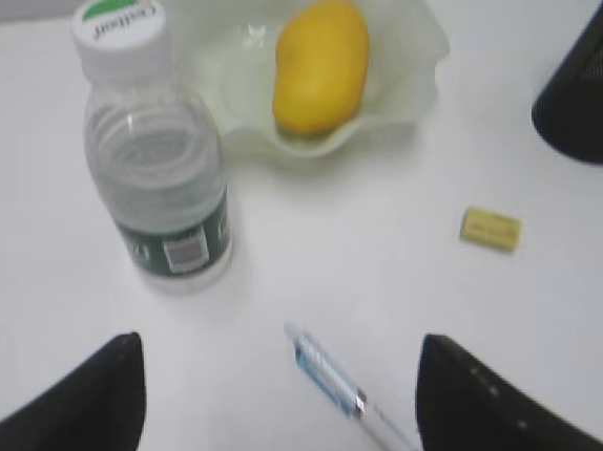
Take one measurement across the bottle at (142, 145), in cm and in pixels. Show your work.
Actual size ≈ 5.6 cm
Endpoints: (86, 155), (216, 132)
Apparent size = √((216 − 86)² + (155 − 132)²) = 132 px
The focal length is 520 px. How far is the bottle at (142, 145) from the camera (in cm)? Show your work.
Distance from the camera = focal length × actual size / apparent size = 520 × 5.6 / 132 = 22.1 cm
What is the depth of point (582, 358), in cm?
29.2
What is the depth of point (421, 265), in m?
0.318
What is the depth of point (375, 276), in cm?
31.4
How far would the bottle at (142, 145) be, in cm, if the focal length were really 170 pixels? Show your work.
Distance from the camera = focal length × actual size / apparent size = 170 × 5.6 / 132 = 7.2 cm
